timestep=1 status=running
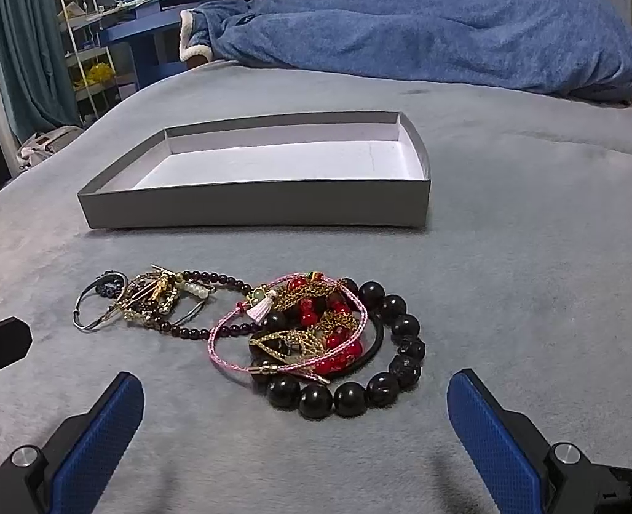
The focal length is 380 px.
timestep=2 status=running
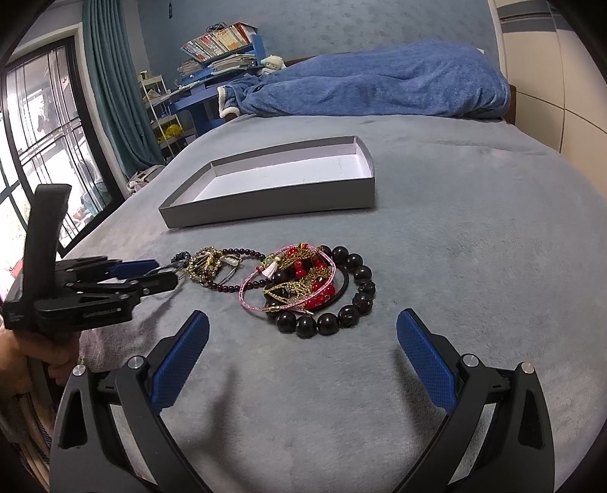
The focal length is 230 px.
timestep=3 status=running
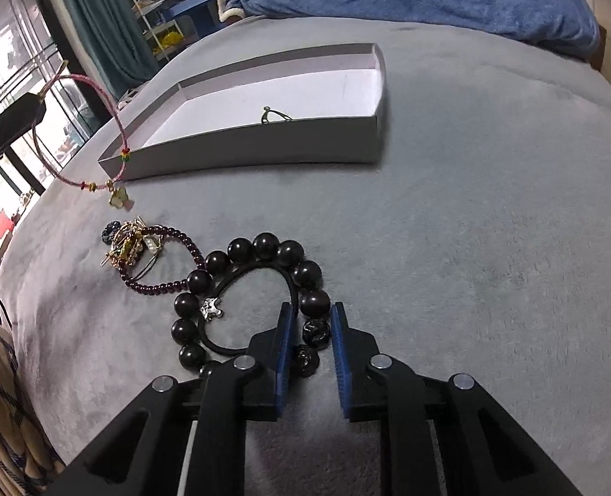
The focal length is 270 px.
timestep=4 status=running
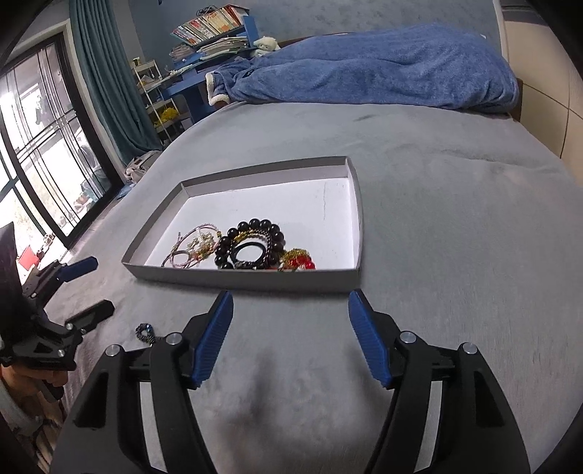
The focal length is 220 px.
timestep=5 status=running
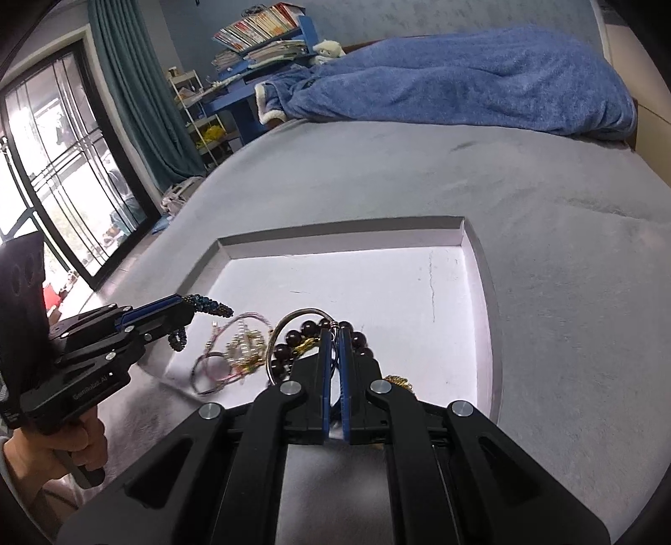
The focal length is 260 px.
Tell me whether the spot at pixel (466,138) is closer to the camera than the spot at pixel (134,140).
Yes
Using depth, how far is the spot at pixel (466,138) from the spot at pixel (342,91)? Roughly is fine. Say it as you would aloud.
Fifty-one centimetres
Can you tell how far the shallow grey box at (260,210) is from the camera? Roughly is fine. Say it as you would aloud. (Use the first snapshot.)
Twenty-eight centimetres
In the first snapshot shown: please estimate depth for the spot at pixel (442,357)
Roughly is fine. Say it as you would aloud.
Seventeen centimetres
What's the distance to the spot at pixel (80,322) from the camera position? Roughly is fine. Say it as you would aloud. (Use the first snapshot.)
Twenty-one centimetres
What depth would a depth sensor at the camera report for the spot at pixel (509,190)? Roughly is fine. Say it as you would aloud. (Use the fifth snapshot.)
Twenty-nine centimetres
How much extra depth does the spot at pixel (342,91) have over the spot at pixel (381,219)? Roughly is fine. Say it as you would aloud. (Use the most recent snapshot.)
Fifty centimetres
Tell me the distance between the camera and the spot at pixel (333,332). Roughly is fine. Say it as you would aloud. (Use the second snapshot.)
Fifteen centimetres
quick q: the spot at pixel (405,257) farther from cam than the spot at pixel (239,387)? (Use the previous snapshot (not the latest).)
Yes
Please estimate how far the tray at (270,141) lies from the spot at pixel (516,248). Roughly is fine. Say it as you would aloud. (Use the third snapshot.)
Seventeen centimetres
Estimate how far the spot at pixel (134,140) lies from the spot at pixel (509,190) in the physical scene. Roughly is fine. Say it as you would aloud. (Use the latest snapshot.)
Two hundred twelve centimetres
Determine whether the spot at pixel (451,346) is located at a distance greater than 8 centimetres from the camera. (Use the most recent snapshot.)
Yes
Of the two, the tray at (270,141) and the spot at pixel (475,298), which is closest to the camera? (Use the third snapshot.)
The spot at pixel (475,298)
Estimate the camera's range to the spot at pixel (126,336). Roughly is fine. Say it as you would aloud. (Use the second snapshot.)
Seventeen centimetres
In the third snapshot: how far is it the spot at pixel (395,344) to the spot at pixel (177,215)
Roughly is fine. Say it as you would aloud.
Seventeen centimetres
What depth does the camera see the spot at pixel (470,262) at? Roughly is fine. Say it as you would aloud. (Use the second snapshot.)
Seventeen centimetres
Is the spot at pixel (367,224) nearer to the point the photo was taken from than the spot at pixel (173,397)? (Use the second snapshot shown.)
No
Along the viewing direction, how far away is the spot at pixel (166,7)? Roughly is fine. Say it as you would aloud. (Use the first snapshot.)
One hundred thirty centimetres
